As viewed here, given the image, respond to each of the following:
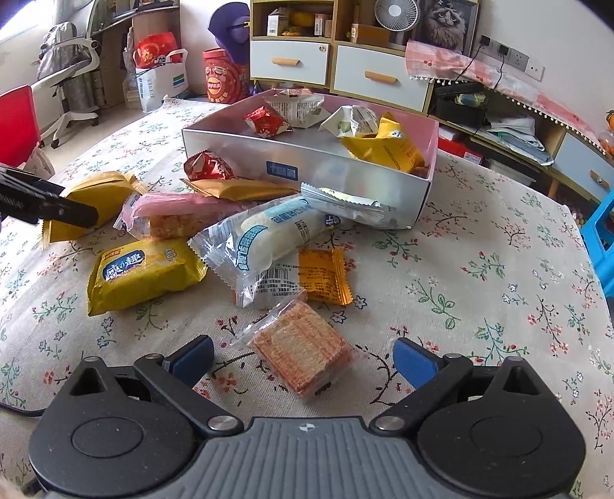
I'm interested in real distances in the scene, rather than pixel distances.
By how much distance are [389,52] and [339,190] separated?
3.044 ft

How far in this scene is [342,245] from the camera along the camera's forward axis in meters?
0.210

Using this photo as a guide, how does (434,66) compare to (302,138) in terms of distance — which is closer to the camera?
(302,138)

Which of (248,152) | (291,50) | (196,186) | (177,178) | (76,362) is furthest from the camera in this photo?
(291,50)

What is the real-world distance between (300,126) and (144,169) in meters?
0.211

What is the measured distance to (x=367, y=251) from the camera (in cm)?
20.8

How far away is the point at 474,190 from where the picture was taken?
0.961 feet

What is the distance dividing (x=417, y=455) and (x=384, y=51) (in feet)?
3.681

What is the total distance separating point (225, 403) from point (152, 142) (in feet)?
1.243

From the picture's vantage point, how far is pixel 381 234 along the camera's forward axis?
0.222 meters

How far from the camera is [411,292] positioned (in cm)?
18.6

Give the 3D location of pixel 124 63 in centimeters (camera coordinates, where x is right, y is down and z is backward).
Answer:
(-120.5, -136.4, -118.7)

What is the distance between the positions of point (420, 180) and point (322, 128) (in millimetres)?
179

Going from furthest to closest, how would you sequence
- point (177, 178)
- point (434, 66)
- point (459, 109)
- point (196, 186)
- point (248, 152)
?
point (459, 109)
point (434, 66)
point (177, 178)
point (248, 152)
point (196, 186)

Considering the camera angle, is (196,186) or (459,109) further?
(459,109)

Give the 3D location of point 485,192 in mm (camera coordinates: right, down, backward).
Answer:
(218, -97, -294)

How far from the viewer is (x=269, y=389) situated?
0.138m

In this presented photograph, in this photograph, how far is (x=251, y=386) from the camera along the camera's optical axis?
13.8 centimetres

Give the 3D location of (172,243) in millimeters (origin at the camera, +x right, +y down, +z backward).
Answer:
(-93, -19, -178)

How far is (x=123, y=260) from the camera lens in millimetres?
167

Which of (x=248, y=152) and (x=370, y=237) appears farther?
(x=248, y=152)

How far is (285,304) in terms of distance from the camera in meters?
0.155

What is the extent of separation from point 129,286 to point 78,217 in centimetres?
9.0
